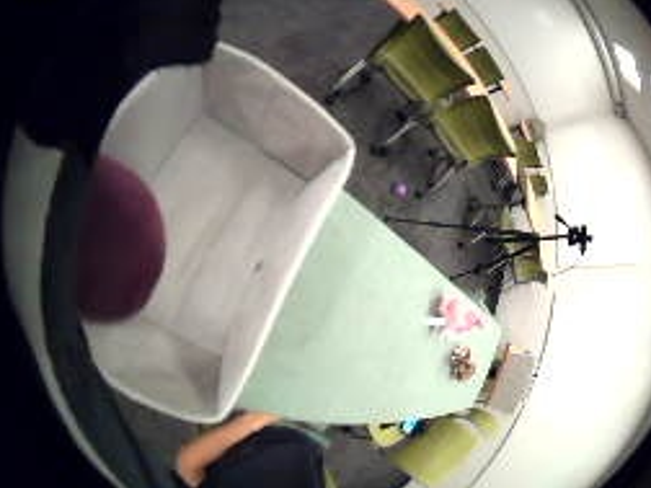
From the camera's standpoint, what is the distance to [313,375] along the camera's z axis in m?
0.291

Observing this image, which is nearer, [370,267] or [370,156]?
[370,267]

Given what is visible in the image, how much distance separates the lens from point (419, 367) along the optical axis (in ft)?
1.217

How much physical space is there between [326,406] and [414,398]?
0.244m

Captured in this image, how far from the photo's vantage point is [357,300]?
32.9 cm

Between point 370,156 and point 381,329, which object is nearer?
point 381,329

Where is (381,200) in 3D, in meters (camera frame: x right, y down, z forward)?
(0.363, -0.296, 1.245)

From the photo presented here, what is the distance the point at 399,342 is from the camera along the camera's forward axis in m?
0.352

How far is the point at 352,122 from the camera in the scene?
49.03 inches

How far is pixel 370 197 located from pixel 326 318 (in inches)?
41.40

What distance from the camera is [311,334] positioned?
11.70 inches

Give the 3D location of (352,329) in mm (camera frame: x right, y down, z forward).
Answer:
(45, 150, 321)

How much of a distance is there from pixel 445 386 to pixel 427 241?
3.710ft

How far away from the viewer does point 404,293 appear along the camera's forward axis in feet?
1.192

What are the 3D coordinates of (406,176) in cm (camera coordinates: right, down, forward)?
(59.6, -51.1, 133.4)

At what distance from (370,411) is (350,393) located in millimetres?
87

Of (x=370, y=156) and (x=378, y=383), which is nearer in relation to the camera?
(x=378, y=383)

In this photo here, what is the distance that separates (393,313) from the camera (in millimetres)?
351

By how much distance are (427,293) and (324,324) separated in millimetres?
242

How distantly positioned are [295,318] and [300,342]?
4.0 cm

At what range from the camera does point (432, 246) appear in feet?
4.454
